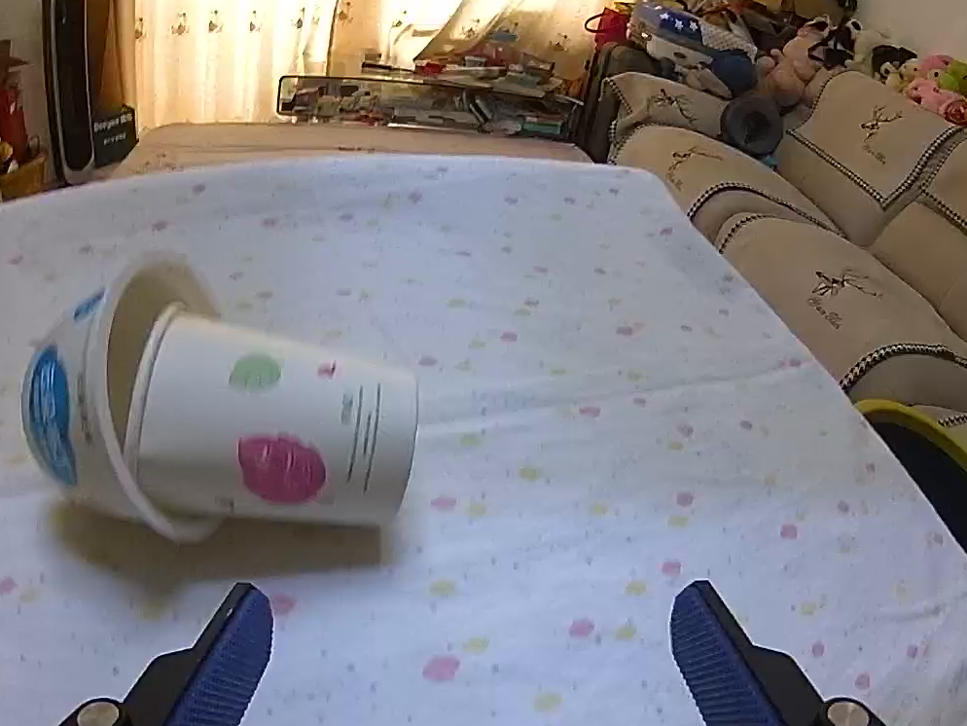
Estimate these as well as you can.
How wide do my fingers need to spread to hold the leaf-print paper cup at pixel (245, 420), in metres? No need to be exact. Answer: I'd put it at 0.05 m.
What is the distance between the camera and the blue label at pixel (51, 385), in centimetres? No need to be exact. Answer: It's about 15 cm away.
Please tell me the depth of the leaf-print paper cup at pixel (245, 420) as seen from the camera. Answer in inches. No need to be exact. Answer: About 6 in.
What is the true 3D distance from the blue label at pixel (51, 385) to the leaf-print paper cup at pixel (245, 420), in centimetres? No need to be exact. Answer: They're about 6 cm apart.
